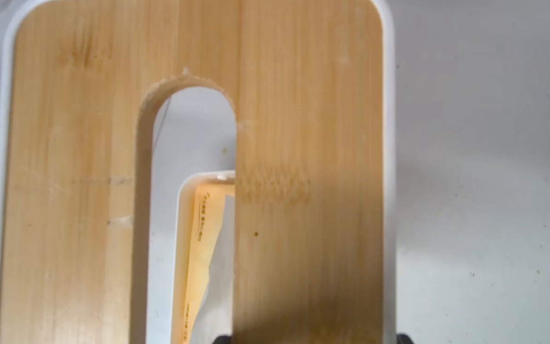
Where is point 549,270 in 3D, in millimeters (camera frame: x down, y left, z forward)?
(75, -225, 233)

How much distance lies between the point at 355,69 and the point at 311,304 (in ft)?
0.197

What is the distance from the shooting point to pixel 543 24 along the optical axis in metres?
0.264

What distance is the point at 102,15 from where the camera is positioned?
103mm

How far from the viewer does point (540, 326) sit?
22.9 cm

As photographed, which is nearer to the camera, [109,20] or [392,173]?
[392,173]

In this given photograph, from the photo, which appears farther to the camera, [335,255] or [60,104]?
[60,104]

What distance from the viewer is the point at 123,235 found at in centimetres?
9.8

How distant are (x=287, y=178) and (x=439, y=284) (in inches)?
9.20

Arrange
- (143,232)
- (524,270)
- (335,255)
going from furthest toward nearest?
(524,270)
(143,232)
(335,255)

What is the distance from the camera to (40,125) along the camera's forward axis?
10.4 centimetres

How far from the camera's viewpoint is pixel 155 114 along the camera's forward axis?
0.105 metres

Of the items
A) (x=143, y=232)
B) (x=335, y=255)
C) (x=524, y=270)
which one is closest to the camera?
(x=335, y=255)

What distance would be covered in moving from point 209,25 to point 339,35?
0.127 feet

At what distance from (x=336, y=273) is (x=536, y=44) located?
0.320 m

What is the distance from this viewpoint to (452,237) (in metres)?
0.257

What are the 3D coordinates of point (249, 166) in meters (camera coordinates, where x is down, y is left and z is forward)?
(-0.001, 0.007, 0.090)

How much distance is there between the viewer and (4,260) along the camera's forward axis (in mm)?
103

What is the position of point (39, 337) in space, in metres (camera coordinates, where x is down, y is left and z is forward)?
(0.045, 0.068, 0.100)

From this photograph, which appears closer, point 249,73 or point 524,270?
point 249,73

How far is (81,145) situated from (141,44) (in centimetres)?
3.4

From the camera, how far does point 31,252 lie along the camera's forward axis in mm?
103
